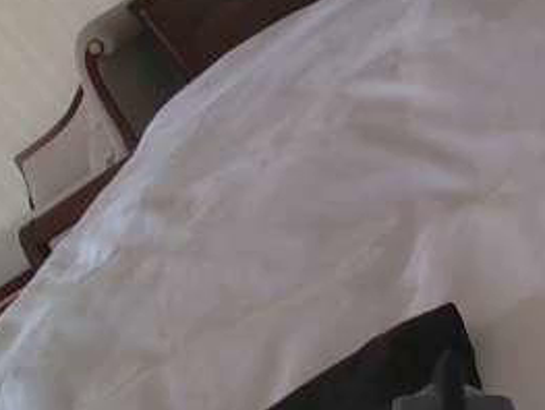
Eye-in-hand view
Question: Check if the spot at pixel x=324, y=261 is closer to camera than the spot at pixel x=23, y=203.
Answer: Yes.

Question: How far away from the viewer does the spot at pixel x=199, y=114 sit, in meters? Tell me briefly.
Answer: Looks like 1.3 metres.

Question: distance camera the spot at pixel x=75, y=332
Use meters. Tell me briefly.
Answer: About 0.7 metres from the camera.

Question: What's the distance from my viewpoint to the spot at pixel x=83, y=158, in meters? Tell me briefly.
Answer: Depth: 4.1 metres.

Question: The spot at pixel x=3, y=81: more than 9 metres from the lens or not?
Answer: No.

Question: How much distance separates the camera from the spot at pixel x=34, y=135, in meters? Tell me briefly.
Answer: 4.2 metres.

